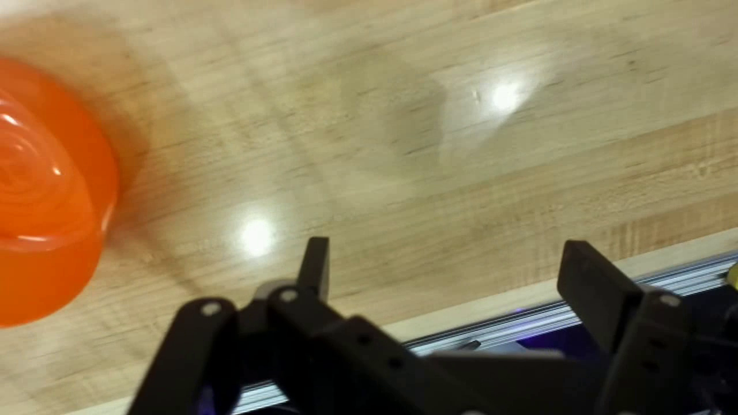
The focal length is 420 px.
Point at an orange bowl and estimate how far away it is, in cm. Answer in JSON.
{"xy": [49, 190], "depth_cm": 19.0}
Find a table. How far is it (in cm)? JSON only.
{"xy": [369, 150], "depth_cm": 20.5}
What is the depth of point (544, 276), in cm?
25.5
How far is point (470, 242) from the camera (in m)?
0.24
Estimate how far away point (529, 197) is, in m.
0.23
